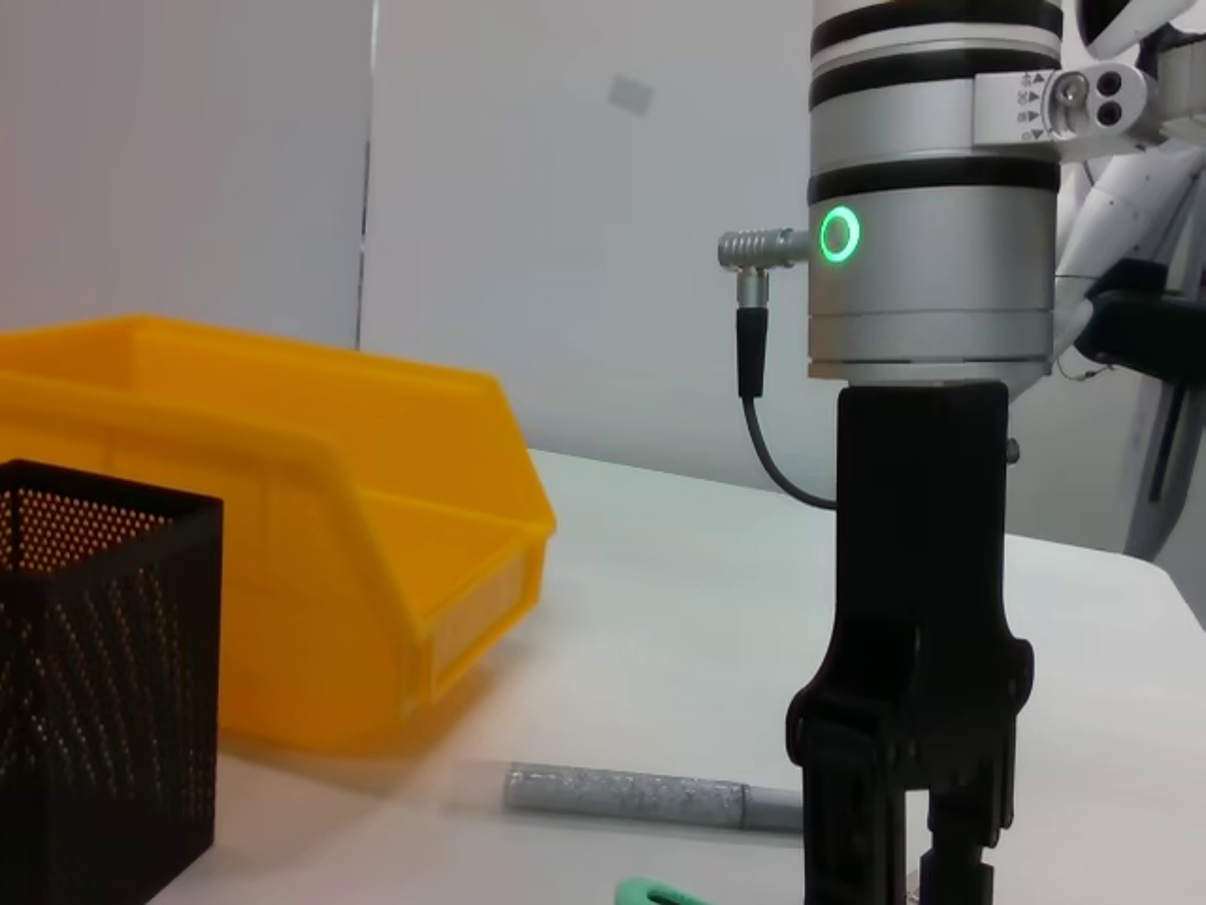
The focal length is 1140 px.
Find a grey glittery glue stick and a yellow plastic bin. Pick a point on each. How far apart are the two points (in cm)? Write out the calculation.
Grey glittery glue stick: pixel (651, 798), depth ≈ 38.6 cm
Yellow plastic bin: pixel (285, 568), depth ≈ 38.6 cm
Gap across the image ≈ 14.5 cm
Depth gap = 38.6 − 38.6 = 0.0 cm
Distance = √(gap across the image² + depth gap²) = √(14.5² + 0.0²) = 14.5 cm
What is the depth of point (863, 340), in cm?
25.4
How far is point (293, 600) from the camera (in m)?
0.389
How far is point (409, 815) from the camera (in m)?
0.379
